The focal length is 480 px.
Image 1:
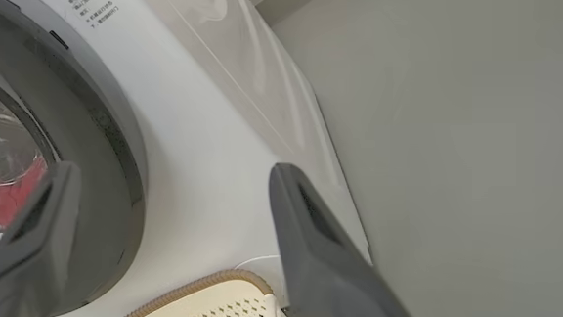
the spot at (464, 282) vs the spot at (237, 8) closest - the spot at (464, 282)
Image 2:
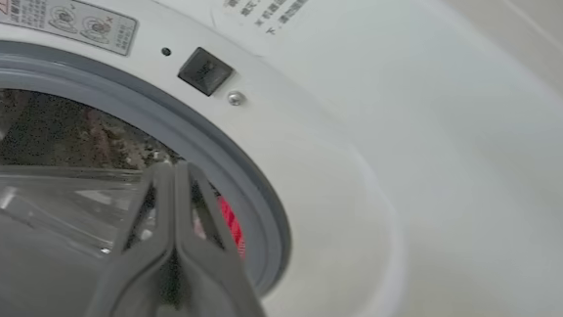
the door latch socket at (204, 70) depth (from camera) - 24.2 centimeters
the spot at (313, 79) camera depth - 21.8 centimeters
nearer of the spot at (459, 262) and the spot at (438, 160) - the spot at (438, 160)
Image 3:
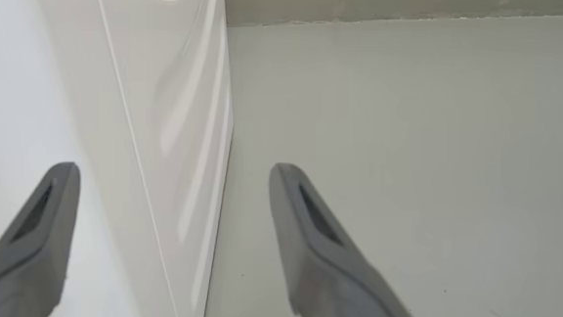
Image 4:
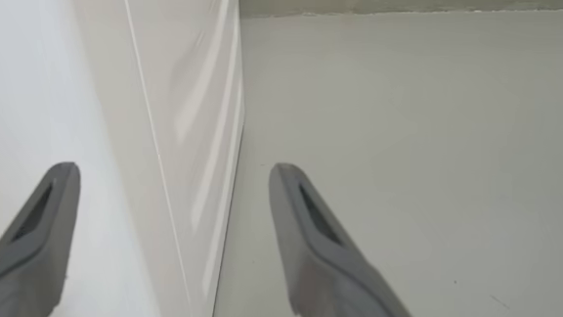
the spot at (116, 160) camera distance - 21.1 centimeters
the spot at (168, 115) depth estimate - 29.4 centimeters
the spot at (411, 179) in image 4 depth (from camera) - 69.2 centimeters
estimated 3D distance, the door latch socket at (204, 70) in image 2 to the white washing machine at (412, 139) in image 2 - 10.3 centimeters
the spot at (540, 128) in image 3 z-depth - 78.6 centimeters
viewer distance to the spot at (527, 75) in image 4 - 87.2 centimeters
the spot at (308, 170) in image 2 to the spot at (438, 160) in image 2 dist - 7.0 centimeters
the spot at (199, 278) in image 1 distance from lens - 60.0 centimeters
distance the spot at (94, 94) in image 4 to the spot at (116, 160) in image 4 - 3.8 centimeters
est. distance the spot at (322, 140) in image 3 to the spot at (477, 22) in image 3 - 47.1 centimeters
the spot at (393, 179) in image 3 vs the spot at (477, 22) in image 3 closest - the spot at (393, 179) in image 3
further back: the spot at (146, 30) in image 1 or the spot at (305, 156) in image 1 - the spot at (305, 156) in image 1
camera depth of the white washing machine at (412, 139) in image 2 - 23.9 centimeters
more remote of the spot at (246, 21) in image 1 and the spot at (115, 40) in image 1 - the spot at (246, 21) in image 1
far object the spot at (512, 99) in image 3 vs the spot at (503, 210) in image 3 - the spot at (512, 99) in image 3
